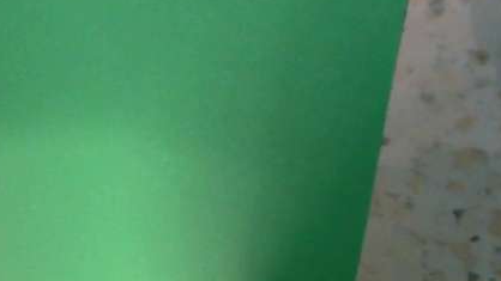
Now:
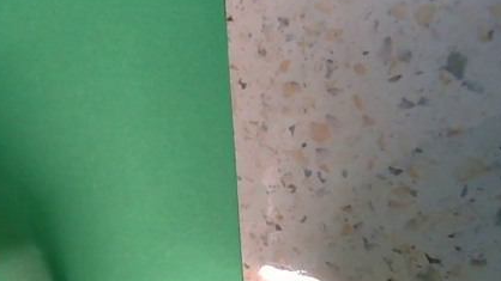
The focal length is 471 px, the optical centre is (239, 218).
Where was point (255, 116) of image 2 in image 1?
[397, 187]
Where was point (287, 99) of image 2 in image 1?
[458, 172]
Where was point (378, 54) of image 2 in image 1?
out of view
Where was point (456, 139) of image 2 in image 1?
out of view
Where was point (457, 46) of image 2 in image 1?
out of view
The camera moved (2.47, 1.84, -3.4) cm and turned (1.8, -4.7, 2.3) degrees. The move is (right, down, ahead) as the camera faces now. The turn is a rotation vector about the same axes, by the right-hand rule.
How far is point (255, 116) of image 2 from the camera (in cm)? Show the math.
Same point in image 1: (397, 187)
Lens distortion: small
Without the rotation = (397, 187) rotated by (-1.8, 4.7, -2.3) degrees = (440, 194)
Disparity in x = 440 - 255 = 185 px
Pixels from centre = 440 - 239 = 201 px
Depth = (focal length · move right - pixels from centre · move ahead) / disparity = (471 · 2.47 - 201 · (-3.4)) / 185 = (1163.37 - (-683.4)) / 185 = 1846.77 / 185 = 10.0 cm
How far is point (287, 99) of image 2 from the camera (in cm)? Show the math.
Same point in image 1: (458, 172)
Lens distortion: small
Without the rotation = (458, 172) rotated by (-1.8, 4.7, -2.3) degrees = (504, 175)
Disparity in x = 504 - 287 = 217 px
Pixels from centre = 504 - 239 = 265 px
Depth = (focal length · move right - pixels from centre · move ahead) / disparity = (471 · 2.47 - 265 · (-3.4)) / 217 = (1163.37 - (-901)) / 217 = 2064.37 / 217 = 9.5 cm
